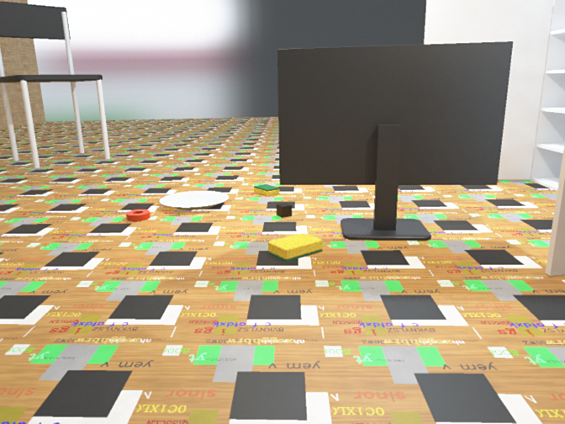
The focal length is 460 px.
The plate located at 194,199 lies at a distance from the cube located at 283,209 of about 0.38 metres.
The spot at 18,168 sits 2.30 metres from the camera.
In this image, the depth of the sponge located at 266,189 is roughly 1.63 metres.
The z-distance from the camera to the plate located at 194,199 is 1.58 metres.
